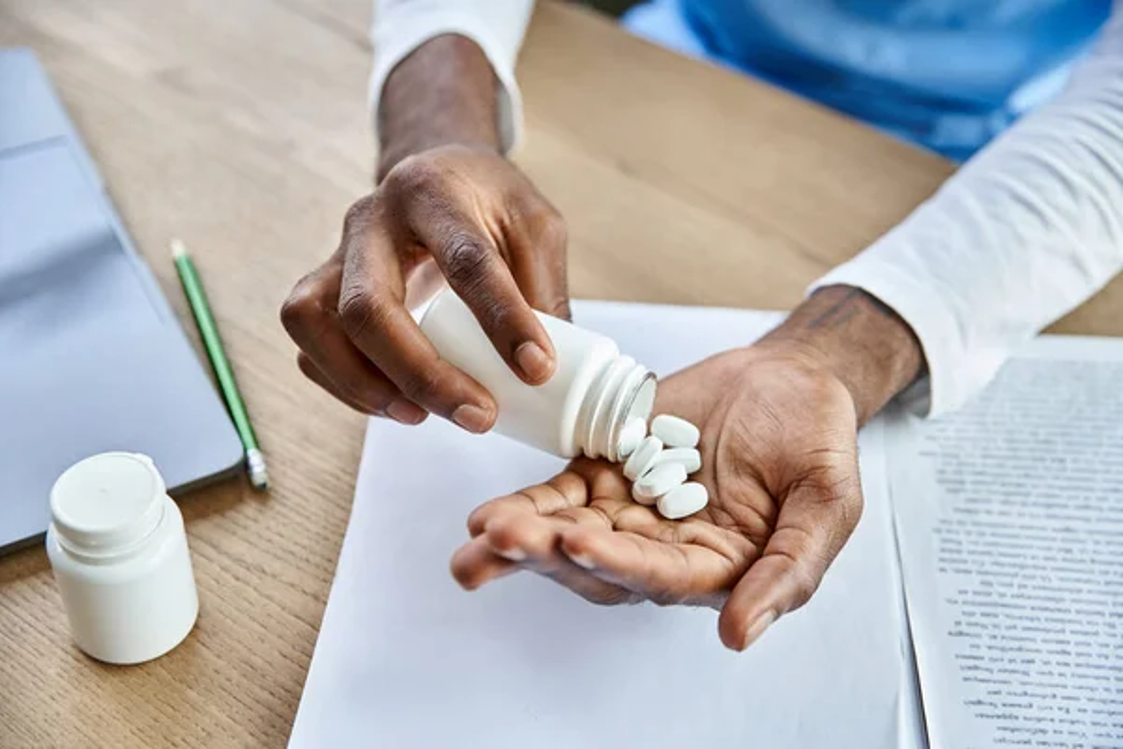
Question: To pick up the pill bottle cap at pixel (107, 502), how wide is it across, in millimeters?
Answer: 42

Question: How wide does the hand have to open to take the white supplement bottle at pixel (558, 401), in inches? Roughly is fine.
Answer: 2

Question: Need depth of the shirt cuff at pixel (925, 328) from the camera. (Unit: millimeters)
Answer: 813

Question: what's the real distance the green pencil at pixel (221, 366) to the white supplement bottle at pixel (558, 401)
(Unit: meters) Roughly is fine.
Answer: 0.19

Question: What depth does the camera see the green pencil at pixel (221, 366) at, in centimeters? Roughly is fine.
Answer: 78

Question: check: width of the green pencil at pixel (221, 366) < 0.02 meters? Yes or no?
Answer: Yes

